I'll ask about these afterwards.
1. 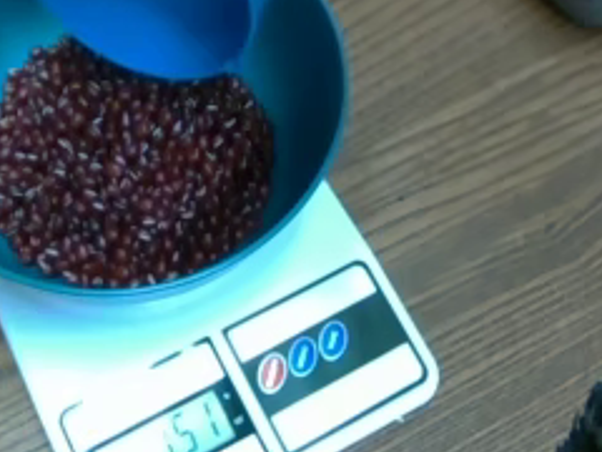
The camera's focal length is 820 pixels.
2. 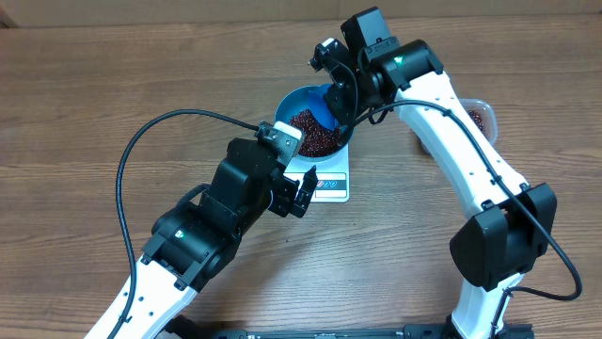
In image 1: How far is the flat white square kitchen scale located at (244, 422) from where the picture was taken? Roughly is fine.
Its depth is about 33 cm.
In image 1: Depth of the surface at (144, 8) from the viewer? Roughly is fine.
Depth: 29 cm.
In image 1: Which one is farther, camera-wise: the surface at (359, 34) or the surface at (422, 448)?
The surface at (359, 34) is more distant.
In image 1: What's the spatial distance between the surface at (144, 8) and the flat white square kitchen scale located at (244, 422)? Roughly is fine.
roughly 17 cm
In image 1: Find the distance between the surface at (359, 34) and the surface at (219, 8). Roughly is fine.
Around 16 cm, point to point.
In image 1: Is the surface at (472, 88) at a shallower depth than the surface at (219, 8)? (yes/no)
No.
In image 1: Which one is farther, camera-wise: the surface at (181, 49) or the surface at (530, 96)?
That would be the surface at (530, 96).
